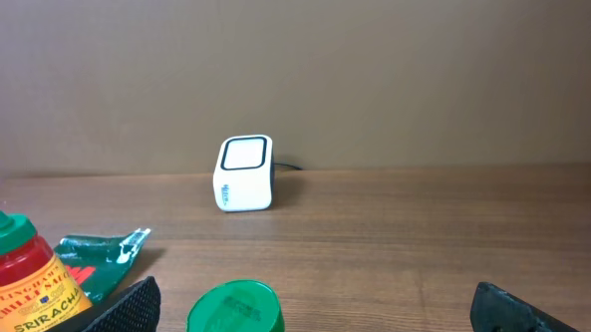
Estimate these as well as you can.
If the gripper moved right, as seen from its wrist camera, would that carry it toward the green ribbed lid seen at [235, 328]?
no
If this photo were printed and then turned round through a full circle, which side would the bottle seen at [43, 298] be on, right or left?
left
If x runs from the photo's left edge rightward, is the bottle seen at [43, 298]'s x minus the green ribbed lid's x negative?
yes
